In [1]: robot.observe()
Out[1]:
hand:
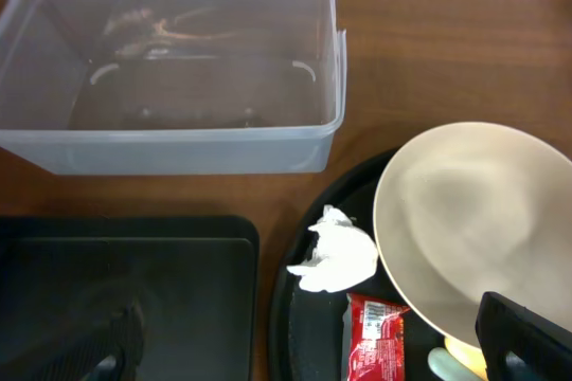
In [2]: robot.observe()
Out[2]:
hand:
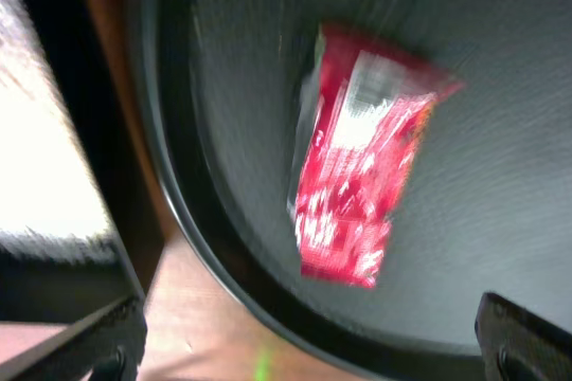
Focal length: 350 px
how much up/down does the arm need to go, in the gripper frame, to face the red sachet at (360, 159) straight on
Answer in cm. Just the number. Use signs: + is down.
-2.0
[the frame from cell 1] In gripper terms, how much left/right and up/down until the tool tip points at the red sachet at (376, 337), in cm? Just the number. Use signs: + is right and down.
(+5.3, +16.1)
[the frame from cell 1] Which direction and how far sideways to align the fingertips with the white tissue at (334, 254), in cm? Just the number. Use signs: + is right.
+1.8
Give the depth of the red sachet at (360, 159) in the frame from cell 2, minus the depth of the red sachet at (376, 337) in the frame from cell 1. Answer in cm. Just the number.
-13.8
